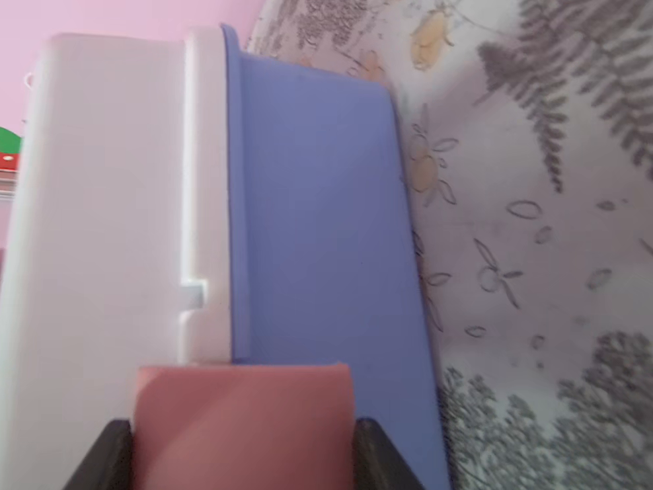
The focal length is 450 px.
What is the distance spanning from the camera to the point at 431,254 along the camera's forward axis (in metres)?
0.16

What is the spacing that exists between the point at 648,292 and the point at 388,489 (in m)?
0.07

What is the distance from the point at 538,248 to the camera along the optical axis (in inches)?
4.84

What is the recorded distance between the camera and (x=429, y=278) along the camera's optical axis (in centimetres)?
15.8

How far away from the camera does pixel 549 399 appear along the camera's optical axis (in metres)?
0.12

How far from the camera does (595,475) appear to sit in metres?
0.11

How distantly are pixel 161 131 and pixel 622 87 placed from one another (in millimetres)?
113

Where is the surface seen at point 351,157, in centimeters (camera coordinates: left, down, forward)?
(-0.7, -2.9, 15.6)

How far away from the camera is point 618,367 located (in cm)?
10.7

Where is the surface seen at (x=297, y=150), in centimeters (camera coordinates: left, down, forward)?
(1.0, -3.0, 14.5)

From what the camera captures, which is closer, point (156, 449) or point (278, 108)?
point (156, 449)

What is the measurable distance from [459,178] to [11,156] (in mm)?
681

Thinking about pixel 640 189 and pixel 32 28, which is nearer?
pixel 640 189

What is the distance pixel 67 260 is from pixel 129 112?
45 mm

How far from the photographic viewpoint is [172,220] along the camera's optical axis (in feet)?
0.39

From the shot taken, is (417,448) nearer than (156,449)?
No

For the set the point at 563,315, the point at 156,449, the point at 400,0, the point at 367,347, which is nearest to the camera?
the point at 156,449

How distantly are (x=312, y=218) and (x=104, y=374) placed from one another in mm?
72

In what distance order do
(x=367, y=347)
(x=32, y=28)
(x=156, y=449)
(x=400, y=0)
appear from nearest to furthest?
(x=156, y=449) → (x=367, y=347) → (x=400, y=0) → (x=32, y=28)

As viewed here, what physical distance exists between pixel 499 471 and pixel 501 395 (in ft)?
0.06

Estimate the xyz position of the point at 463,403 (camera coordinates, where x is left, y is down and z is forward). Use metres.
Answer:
(-0.038, 0.042, 0.145)

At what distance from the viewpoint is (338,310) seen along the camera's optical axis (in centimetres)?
13.9

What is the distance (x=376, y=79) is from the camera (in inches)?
7.38
